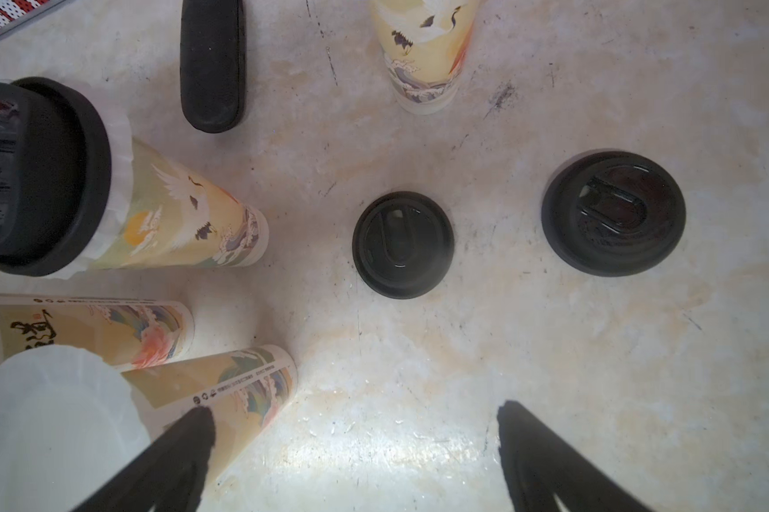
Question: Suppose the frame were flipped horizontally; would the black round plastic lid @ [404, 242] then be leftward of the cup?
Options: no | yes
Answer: yes

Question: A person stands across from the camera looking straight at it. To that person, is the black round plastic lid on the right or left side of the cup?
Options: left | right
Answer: left

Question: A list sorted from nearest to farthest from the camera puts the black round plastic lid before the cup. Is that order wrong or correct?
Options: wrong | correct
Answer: wrong

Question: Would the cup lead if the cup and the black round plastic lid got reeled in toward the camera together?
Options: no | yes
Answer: yes

